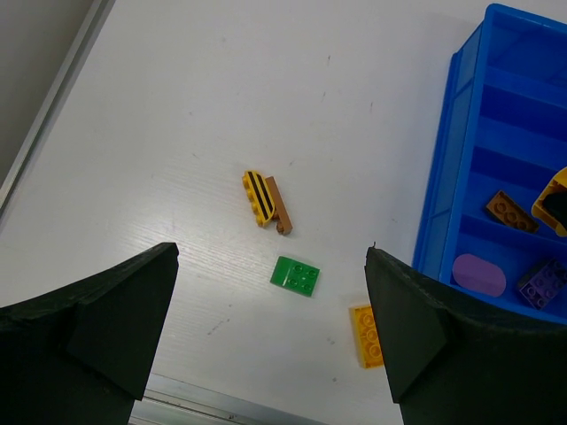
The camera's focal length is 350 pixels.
Prompt: Between the orange-yellow brick located at (x=367, y=341) and the brown bar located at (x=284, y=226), which sits closer to the robot's fingertips? Return JSON.
Response: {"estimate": "brown bar"}

Prompt: Which lateral side of the striped yellow lego located at (x=259, y=194), as seen in the photo, are the fingertips on? Return JSON.
Response: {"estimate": "right"}

Prompt: Regarding the picture, is the striped yellow lego located at (x=259, y=194) down or up from the orange-yellow brick located at (x=367, y=341)? Return JSON.
Response: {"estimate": "up"}

